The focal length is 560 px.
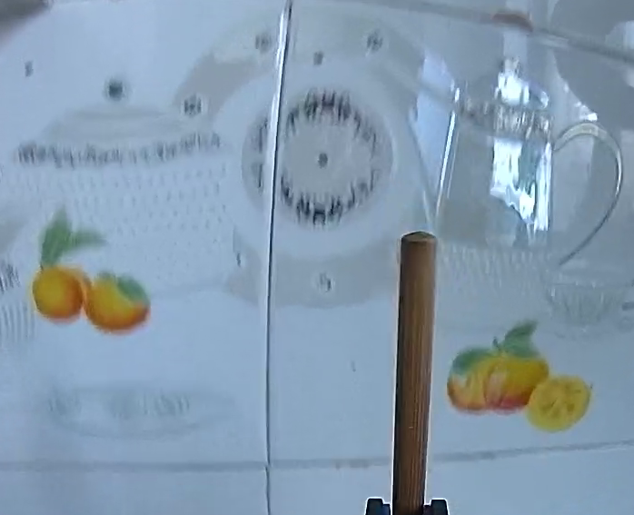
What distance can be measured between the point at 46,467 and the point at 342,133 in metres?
0.24

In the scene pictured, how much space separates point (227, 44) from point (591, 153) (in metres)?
0.20

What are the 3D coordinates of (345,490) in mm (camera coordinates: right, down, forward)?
(14, 132, 300)

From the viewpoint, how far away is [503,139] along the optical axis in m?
0.28

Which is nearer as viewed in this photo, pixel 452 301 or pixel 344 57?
pixel 344 57

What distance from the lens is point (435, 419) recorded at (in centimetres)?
30.0

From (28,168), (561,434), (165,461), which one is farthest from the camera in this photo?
(561,434)

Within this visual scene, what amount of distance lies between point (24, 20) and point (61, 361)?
179mm

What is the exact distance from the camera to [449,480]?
30.7 centimetres

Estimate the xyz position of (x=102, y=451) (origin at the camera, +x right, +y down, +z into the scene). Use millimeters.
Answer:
(-122, 100, 279)

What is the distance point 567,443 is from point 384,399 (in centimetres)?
12.9

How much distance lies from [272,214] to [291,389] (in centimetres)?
9.1

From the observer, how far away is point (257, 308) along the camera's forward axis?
0.918 ft

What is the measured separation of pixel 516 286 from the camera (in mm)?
296

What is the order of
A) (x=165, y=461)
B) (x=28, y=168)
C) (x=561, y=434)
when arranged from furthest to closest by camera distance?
(x=561, y=434)
(x=165, y=461)
(x=28, y=168)

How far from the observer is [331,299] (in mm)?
284

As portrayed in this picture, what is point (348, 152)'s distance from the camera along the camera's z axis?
275 mm

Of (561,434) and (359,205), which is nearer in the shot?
(359,205)

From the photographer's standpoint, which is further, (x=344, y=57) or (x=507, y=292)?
(x=507, y=292)

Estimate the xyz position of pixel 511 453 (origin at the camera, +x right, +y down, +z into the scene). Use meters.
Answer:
(0.118, 0.118, 0.311)

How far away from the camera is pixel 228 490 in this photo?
291 millimetres

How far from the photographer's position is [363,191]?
27.9cm

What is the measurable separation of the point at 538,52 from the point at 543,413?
21.4 centimetres
